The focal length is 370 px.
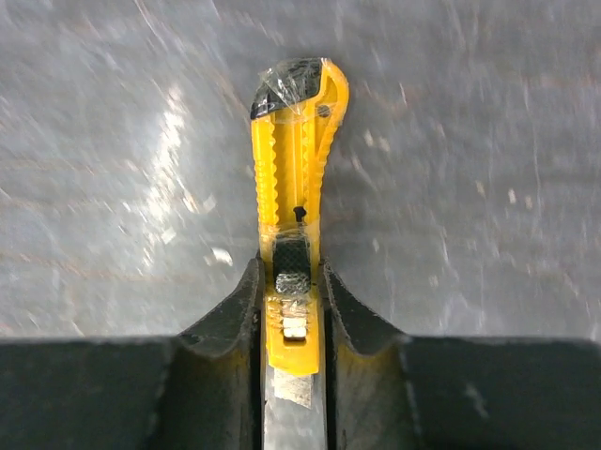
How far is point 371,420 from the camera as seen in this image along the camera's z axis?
46 mm

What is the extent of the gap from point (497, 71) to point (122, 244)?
15.6 cm

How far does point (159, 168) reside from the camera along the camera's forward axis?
0.458 ft

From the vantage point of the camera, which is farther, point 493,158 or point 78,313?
point 78,313

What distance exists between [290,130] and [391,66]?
0.138 ft

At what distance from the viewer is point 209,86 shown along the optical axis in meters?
0.129

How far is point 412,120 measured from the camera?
13.2 cm

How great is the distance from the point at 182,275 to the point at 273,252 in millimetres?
47

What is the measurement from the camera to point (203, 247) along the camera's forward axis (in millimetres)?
151

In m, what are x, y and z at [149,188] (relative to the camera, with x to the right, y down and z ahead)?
(-0.058, -0.014, 0.142)

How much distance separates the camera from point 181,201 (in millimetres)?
144

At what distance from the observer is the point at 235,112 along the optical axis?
13.2 centimetres

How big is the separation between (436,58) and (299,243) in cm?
8.0

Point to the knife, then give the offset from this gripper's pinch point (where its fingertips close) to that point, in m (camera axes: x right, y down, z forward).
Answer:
(293, 169), offset (0.000, -0.038, -0.023)

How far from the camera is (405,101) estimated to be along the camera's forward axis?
0.130 meters

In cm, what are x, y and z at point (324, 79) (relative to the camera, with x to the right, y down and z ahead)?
(0.8, -4.6, 11.6)

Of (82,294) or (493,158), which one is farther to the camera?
(82,294)
